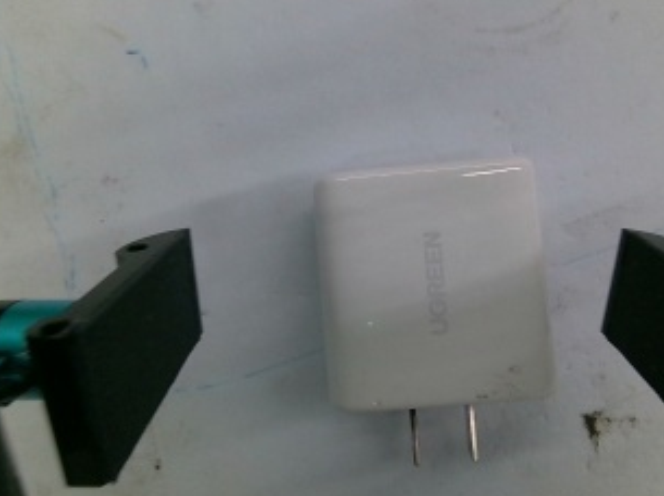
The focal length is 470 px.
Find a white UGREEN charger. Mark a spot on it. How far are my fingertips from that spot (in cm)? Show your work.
Where the fingertips would meet: at (399, 277), depth ~ 11.4 cm
White UGREEN charger: at (432, 240), depth ~ 9.8 cm
Ahead = object depth - fingertip depth = 9.8 - 11.4 = -1.6 cm
Right of the fingertips ~ 0.5 cm
Down from the fingertips ~ -0.9 cm
Total distance = sqrt(ahead**2 + right**2 + down**2) = sqrt((-1.6)**2 + 0.5**2 + (-0.9)**2) = 1.9 cm
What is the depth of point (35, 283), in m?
0.126
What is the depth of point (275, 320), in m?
0.122
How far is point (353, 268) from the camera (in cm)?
9.8
